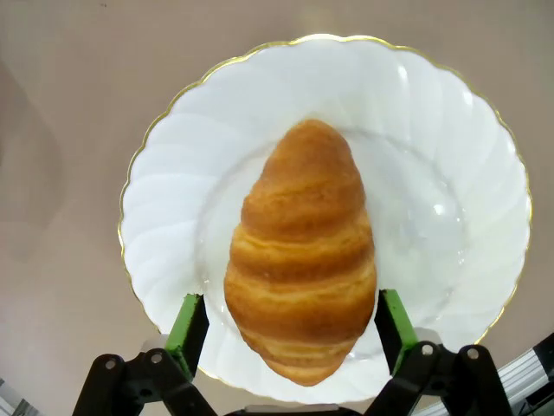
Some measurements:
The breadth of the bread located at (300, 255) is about 6 centimetres.
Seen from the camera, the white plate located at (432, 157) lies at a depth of 12 centimetres.
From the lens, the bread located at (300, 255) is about 11 centimetres away.
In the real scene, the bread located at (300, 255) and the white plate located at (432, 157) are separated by 7 centimetres, point to point.
